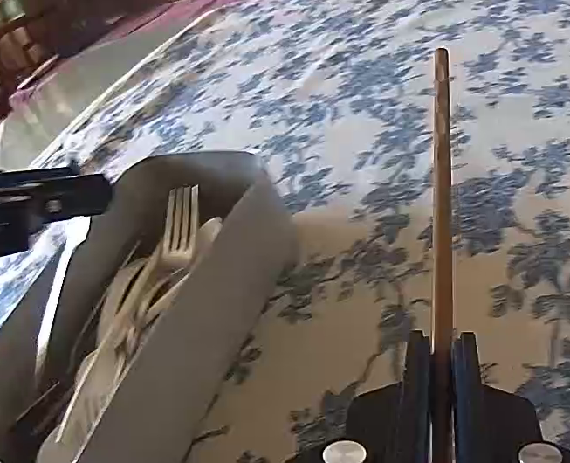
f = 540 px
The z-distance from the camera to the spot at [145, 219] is 35.6cm.
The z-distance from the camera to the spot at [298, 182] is 36.0cm.
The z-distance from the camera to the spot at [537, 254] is 23.4cm.
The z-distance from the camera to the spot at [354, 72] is 45.6cm.
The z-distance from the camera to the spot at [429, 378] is 9.9cm.
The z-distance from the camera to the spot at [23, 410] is 27.5cm.
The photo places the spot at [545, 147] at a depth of 28.8cm.
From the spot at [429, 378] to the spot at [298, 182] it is 26.9cm.
